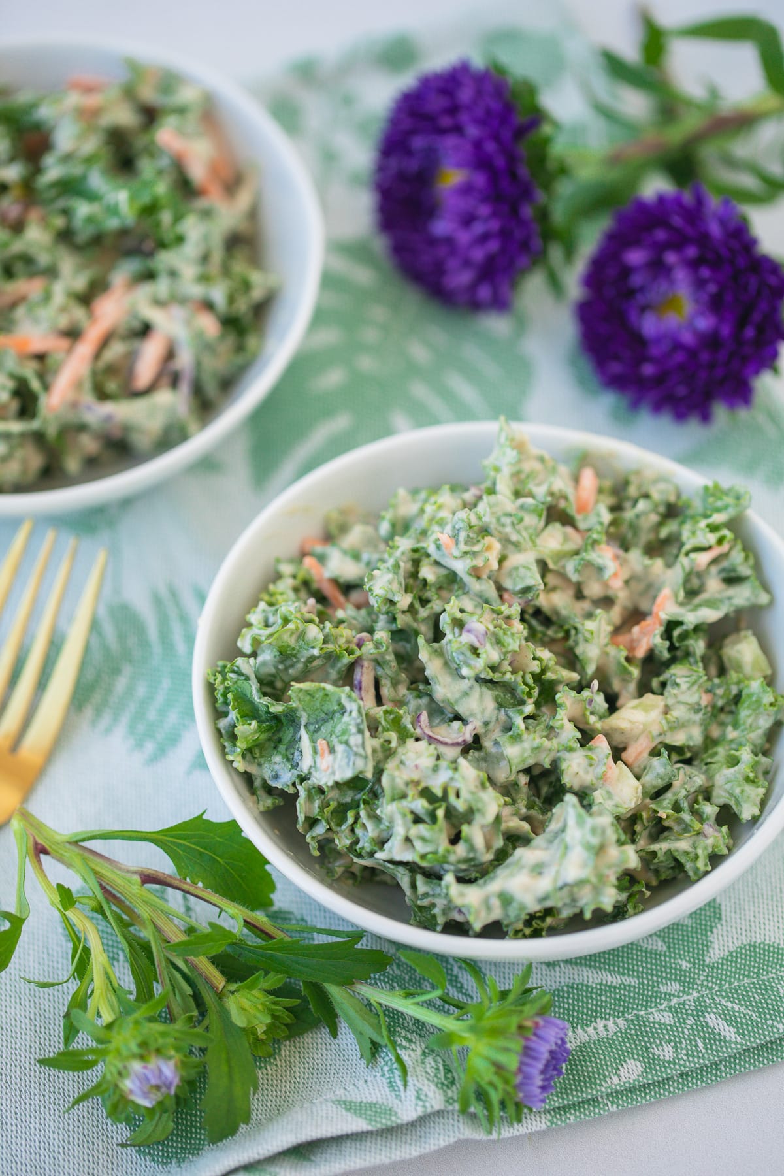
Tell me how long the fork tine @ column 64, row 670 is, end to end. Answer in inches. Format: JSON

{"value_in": 1.8}

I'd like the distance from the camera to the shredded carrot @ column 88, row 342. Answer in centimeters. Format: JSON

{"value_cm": 34.6}

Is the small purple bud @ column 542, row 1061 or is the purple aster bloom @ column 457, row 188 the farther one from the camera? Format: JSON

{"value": "purple aster bloom"}

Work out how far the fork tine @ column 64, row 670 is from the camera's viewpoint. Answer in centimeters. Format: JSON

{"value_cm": 33.6}

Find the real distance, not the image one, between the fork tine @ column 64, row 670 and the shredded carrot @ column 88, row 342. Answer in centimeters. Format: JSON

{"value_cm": 7.3}

